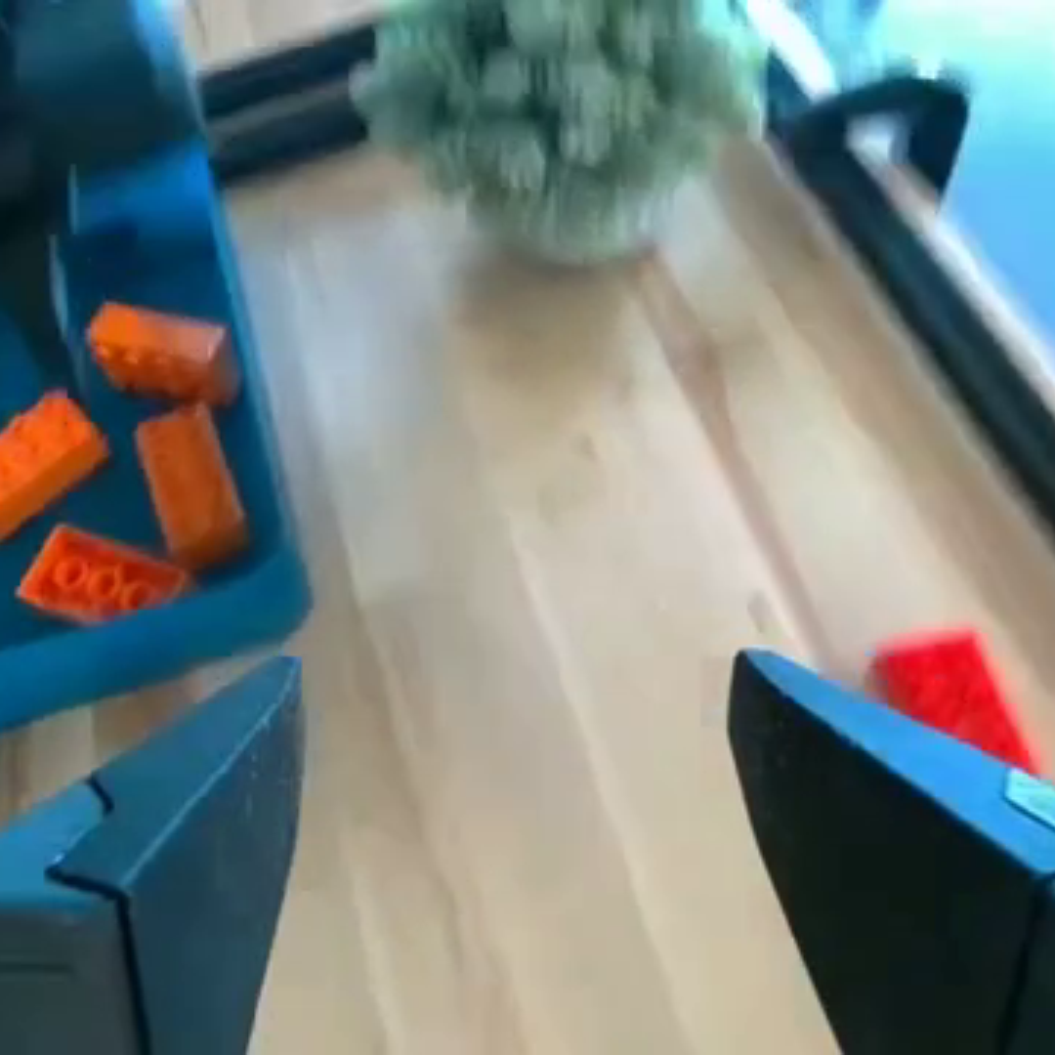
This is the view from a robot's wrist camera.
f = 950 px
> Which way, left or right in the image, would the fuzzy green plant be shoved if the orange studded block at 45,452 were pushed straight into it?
Right.
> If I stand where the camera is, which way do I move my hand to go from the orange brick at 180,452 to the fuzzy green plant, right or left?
Right.
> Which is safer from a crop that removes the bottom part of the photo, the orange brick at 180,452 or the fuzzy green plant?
The fuzzy green plant.
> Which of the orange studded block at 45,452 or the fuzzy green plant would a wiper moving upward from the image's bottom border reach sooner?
The orange studded block.
